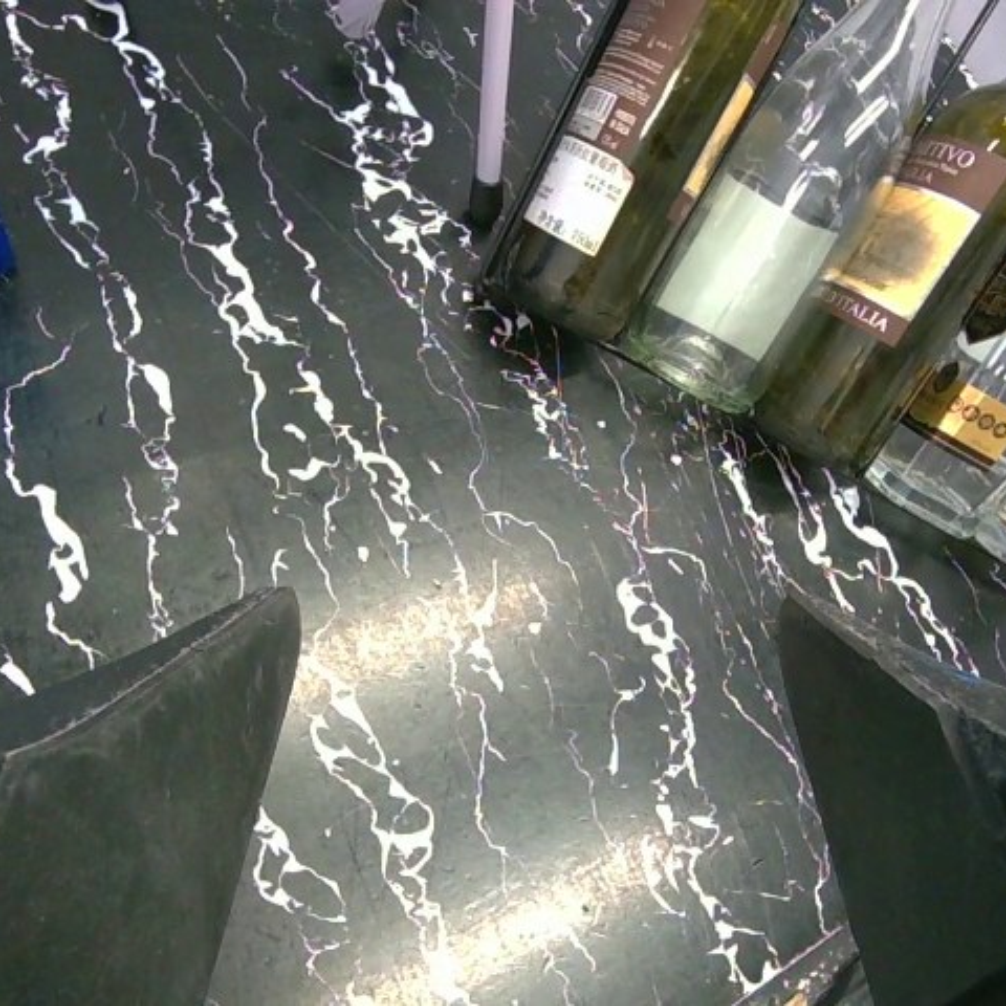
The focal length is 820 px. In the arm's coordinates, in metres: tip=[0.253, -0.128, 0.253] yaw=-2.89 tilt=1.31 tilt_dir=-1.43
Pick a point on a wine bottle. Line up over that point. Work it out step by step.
Wine bottle: pixel (883, 313)
Where the gripper would land: (335, 759)
Error right in the picture ≈ 0.238 m
Error up in the picture ≈ 0.220 m
Picture right, in the arm's axes = (cos(yaw), sin(yaw)) = (cos(-2.89), sin(-2.89)) = (-0.969, -0.249)
Picture up, in the arm's axes = (-sin(yaw), cos(yaw)) = (0.249, -0.969)
Move = error right * picture right + error up * picture up = 0.238 * (-0.969, -0.249) + 0.220 * (0.249, -0.969) = (-0.176, -0.272) m
Goal = tip + move = (0.253, -0.128) + (-0.176, -0.272) = (0.077, -0.400) m
Length of the move = sqrt((-0.176)^2 + (-0.272)^2) = 0.324 m
Lined up before the move (within 0.02 m)? 0.324 >= 0.02, so no
